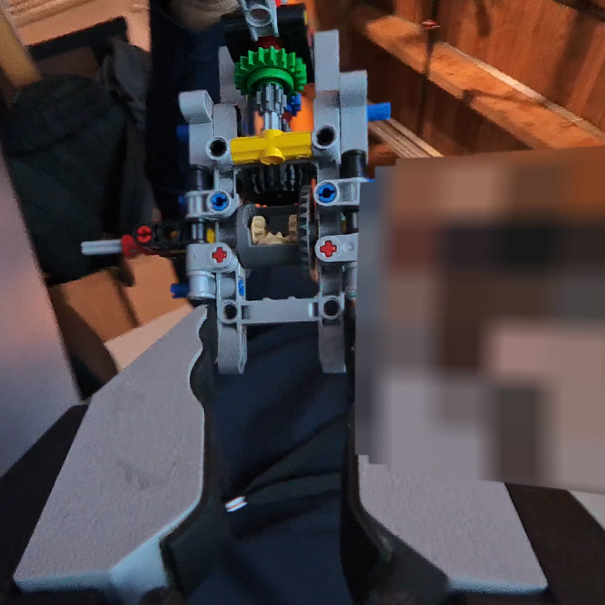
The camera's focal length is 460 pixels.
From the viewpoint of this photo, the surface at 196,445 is 8.0 cm away.
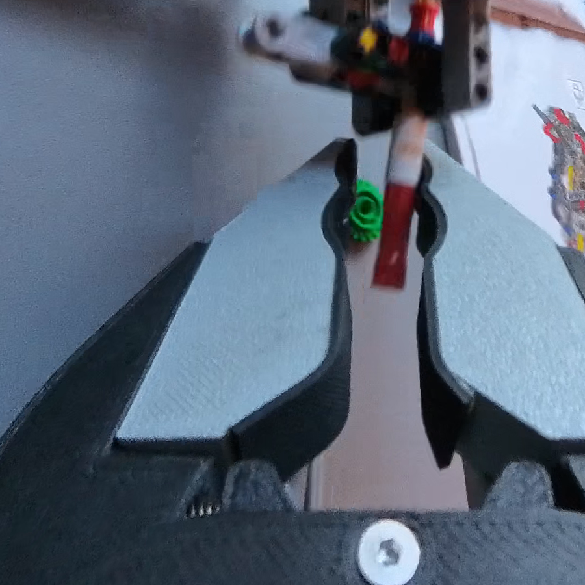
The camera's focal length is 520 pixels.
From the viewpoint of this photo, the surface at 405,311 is 18.2 cm away.
